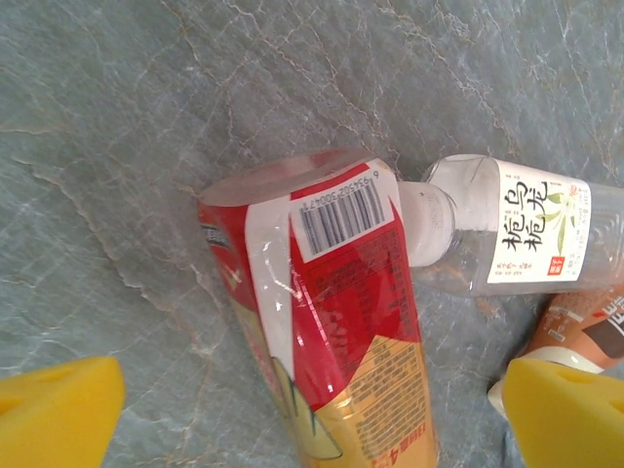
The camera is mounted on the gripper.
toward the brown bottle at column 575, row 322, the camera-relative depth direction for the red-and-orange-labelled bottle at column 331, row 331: farther
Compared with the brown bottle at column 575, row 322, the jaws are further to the left in the image.
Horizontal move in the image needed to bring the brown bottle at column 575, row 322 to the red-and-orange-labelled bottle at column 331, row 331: left.
